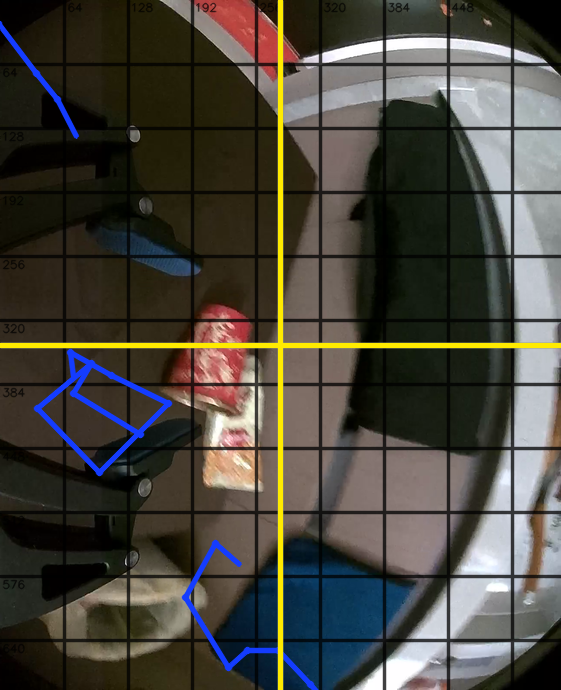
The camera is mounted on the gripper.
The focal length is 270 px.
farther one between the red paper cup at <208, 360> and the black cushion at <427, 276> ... the black cushion
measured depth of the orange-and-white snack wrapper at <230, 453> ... 28.1 centimeters
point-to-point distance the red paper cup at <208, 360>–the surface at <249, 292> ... 12.9 centimeters
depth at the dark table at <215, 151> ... 22.6 centimeters
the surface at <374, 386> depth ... 25.5 centimeters
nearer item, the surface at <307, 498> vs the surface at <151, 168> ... the surface at <151, 168>
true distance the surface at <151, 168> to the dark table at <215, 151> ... 8.6 centimeters
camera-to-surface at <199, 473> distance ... 27.3 centimeters
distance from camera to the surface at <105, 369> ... 17.9 centimeters
